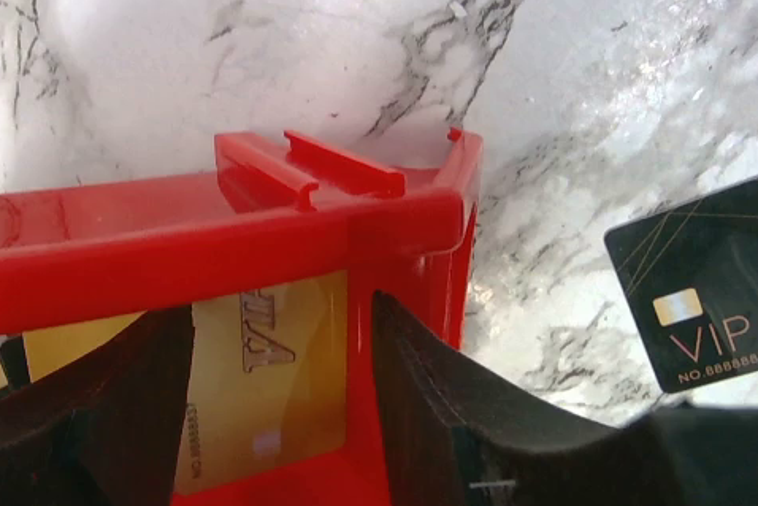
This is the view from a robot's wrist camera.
Q1. Can you tell me the distance from the gripper's fingers to the dark card in inches?
A1. 4.5

